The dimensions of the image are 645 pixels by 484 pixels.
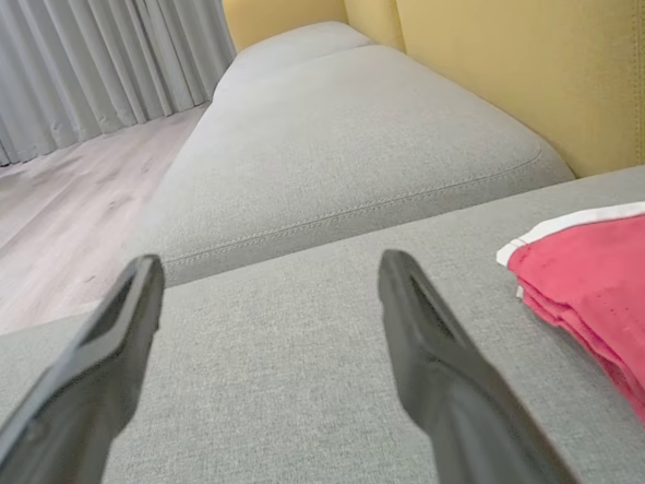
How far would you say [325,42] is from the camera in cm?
186.7

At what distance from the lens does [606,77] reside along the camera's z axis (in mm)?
560

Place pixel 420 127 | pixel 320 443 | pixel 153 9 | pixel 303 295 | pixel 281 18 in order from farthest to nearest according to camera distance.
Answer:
pixel 153 9 > pixel 281 18 > pixel 420 127 > pixel 303 295 > pixel 320 443

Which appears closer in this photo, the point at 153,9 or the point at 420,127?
the point at 420,127

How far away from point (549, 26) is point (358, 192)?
284mm

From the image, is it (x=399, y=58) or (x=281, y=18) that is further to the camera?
(x=281, y=18)

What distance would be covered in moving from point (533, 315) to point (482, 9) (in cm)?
66.4

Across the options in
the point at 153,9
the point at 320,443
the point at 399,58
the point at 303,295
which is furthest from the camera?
the point at 153,9

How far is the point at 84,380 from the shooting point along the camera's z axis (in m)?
0.073

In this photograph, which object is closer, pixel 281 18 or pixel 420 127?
pixel 420 127

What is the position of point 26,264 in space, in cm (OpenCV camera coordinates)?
(-98.7, 7.8, 170.1)

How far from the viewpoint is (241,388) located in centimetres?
29.6

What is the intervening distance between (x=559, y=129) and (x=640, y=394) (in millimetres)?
501

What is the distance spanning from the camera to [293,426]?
0.263 m

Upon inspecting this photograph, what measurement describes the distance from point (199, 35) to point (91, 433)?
12.160 ft

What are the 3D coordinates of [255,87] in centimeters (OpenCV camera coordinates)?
(-16.1, -37.0, 127.1)

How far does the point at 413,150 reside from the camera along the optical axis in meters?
0.648

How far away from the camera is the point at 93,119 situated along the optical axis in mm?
3588

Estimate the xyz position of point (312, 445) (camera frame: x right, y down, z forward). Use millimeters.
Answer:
(-5, 93, 251)

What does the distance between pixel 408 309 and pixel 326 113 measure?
31.38 inches

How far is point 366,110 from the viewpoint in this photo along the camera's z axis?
81.9 cm

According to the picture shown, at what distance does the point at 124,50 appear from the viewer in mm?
3420

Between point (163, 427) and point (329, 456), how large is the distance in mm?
96
